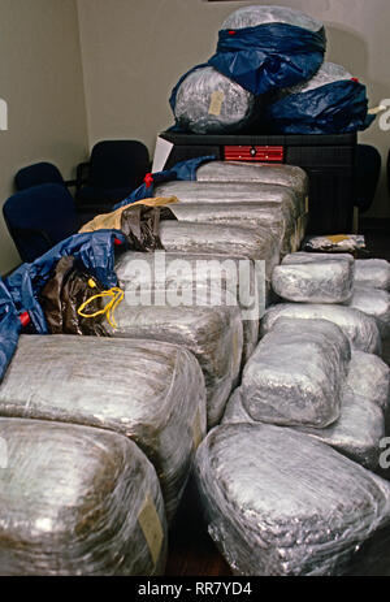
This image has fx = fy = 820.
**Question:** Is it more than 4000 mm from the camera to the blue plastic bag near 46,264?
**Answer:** no

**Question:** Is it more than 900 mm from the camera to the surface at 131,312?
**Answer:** yes

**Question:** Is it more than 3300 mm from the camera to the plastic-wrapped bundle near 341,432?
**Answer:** no

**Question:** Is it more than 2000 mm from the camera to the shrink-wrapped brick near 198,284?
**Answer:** yes

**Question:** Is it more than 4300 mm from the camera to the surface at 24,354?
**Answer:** no

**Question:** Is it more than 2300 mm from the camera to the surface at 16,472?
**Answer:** no

